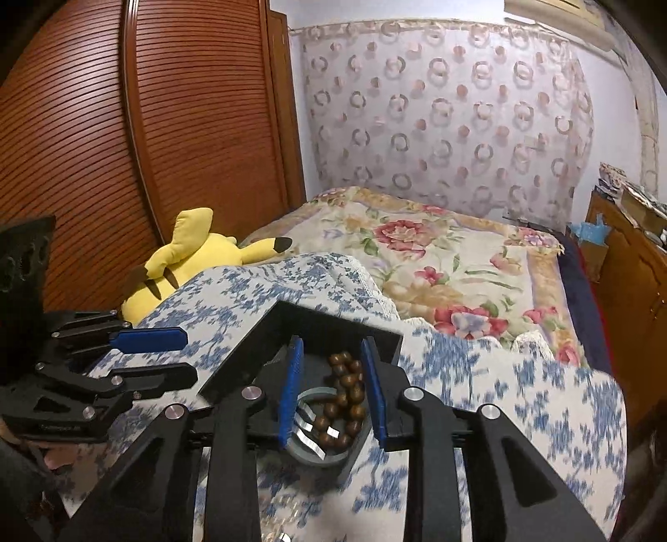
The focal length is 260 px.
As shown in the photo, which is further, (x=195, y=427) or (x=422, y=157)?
(x=422, y=157)

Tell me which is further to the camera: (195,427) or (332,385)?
(332,385)

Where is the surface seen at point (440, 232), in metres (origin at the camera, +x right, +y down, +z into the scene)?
(0.475, -0.215, 1.045)

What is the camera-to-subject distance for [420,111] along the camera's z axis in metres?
1.484

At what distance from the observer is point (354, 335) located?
227 mm

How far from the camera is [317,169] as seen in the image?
2.175m

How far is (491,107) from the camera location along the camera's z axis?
1207mm

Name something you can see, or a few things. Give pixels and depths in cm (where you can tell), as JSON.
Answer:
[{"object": "beads", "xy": [346, 388], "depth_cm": 20.2}, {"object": "silver bracelet", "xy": [311, 425]}, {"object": "slatted wooden wardrobe", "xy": [125, 146]}, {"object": "floral bedspread", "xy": [438, 259], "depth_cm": 88.6}]

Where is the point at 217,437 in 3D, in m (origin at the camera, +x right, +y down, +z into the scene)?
(-0.032, 0.043, 0.057)

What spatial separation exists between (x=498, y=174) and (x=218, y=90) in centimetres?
181.7

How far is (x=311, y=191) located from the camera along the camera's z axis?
7.411 ft

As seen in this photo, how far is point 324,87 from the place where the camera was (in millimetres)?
1662

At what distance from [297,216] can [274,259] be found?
1.539ft

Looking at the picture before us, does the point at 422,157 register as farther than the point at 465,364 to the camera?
Yes

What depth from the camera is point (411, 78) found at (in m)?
1.356

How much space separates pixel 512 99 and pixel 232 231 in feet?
6.424

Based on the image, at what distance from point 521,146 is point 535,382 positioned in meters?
1.863

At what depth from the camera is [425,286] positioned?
29.78 inches
